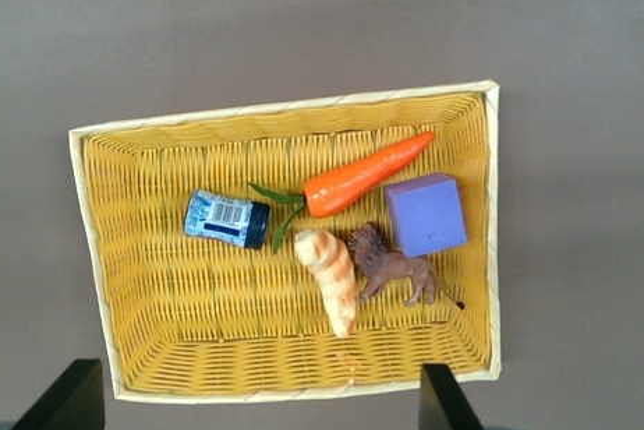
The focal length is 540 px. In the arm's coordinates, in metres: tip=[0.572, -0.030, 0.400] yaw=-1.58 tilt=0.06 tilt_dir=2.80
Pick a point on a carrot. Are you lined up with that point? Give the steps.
Carrot: pixel (332, 190)
Spot straight below the gripper: (295, 172)
Gap right in the image ≈ 0.036 m
Gap up in the image ≈ -0.013 m
Image right, in the arm's axes = (cos(yaw), sin(yaw)) = (cos(-1.58), sin(-1.58)) = (-0.009, -1.000)
Image up, in the arm's axes = (-sin(yaw), cos(yaw)) = (1.000, -0.009)
Move = gap right × image right + gap up × image up = 0.036 × (-0.009, -1.000) + (-0.013) × (1.000, -0.009) = (-0.013, -0.036) m
New position = tip + move = (0.572, -0.030) + (-0.013, -0.036) = (0.559, -0.066) m
Length of the move = √((-0.013)² + (-0.036)²) = 0.038 m
Lined up (within 0.02 m)? 0.038 ≥ 0.02, so no
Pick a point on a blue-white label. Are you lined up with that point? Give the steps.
Blue-white label: pixel (213, 217)
Spot straight below the gripper: (295, 172)
Gap right in the image ≈ -0.077 m
Gap up in the image ≈ -0.036 m
Image right, in the arm's axes = (cos(yaw), sin(yaw)) = (cos(-1.58), sin(-1.58)) = (-0.009, -1.000)
Image up, in the arm's axes = (-sin(yaw), cos(yaw)) = (1.000, -0.009)
Move = gap right × image right + gap up × image up = -0.077 × (-0.009, -1.000) + (-0.036) × (1.000, -0.009) = (-0.035, 0.077) m
New position = tip + move = (0.572, -0.030) + (-0.035, 0.077) = (0.537, 0.047) m
Length of the move = √((-0.035)² + 0.077²) = 0.085 m
Lined up (within 0.02 m)? 0.085 ≥ 0.02, so no
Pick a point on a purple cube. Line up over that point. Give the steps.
Purple cube: pixel (425, 203)
Spot straight below the gripper: (295, 172)
Gap right in the image ≈ 0.120 m
Gap up in the image ≈ -0.020 m
Image right, in the arm's axes = (cos(yaw), sin(yaw)) = (cos(-1.58), sin(-1.58)) = (-0.009, -1.000)
Image up, in the arm's axes = (-sin(yaw), cos(yaw)) = (1.000, -0.009)
Move = gap right × image right + gap up × image up = 0.120 × (-0.009, -1.000) + (-0.020) × (1.000, -0.009) = (-0.021, -0.120) m
New position = tip + move = (0.572, -0.030) + (-0.021, -0.120) = (0.551, -0.150) m
Length of the move = √((-0.021)² + (-0.120)²) = 0.122 m
Lined up before the move (within 0.02 m)? 0.122 ≥ 0.02, so no
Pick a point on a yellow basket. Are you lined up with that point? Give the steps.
Yellow basket: pixel (211, 321)
Spot straight below the gripper: (295, 172)
Gap right in the image ≈ -0.093 m
Gap up in the image ≈ -0.162 m
Image right, in the arm's axes = (cos(yaw), sin(yaw)) = (cos(-1.58), sin(-1.58)) = (-0.009, -1.000)
Image up, in the arm's axes = (-sin(yaw), cos(yaw)) = (1.000, -0.009)
Move = gap right × image right + gap up × image up = -0.093 × (-0.009, -1.000) + (-0.162) × (1.000, -0.009) = (-0.161, 0.094) m
New position = tip + move = (0.572, -0.030) + (-0.161, 0.094) = (0.411, 0.064) m
Length of the move = √((-0.161)² + 0.094²) = 0.186 m
Lined up (within 0.02 m)? 0.186 ≥ 0.02, so no
